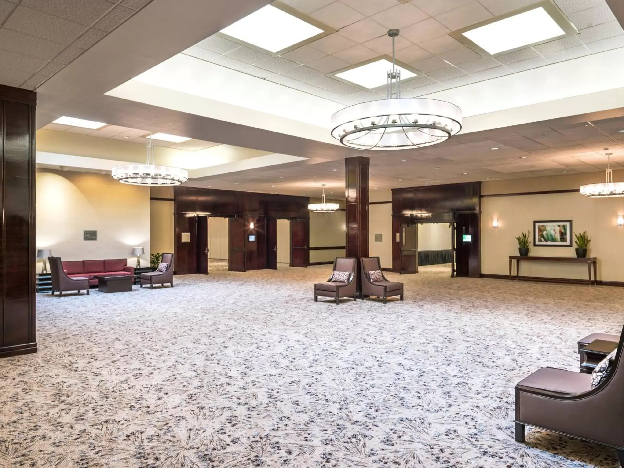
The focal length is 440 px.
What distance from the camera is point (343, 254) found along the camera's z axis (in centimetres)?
2349

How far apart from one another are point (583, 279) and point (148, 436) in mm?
14375

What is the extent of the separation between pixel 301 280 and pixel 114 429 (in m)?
11.4

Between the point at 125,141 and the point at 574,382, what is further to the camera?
the point at 125,141

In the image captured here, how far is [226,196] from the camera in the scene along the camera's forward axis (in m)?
18.3

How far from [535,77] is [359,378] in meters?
5.69

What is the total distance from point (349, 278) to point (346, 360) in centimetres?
488

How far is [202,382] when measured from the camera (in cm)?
464

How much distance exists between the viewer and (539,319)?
26.3 ft

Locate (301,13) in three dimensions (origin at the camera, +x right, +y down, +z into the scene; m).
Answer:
(-0.13, -2.57, 5.10)

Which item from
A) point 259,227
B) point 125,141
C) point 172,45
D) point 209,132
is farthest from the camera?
point 259,227

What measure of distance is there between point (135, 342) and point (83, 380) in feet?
5.51

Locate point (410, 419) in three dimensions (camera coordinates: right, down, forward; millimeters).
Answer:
(835, 1578, 3735)

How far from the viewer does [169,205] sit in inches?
654

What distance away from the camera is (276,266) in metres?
19.9

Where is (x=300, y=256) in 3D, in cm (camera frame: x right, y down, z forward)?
(-56, 109, 2096)

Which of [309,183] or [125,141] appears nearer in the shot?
[125,141]

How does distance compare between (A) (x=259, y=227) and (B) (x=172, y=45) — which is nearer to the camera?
(B) (x=172, y=45)

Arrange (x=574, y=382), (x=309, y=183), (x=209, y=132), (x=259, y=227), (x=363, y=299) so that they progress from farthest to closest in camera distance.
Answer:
(x=259, y=227) → (x=309, y=183) → (x=363, y=299) → (x=209, y=132) → (x=574, y=382)

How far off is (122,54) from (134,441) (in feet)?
12.5

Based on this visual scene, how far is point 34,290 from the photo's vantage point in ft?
18.7

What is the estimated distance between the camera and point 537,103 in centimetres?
728

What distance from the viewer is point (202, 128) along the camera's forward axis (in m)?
7.79
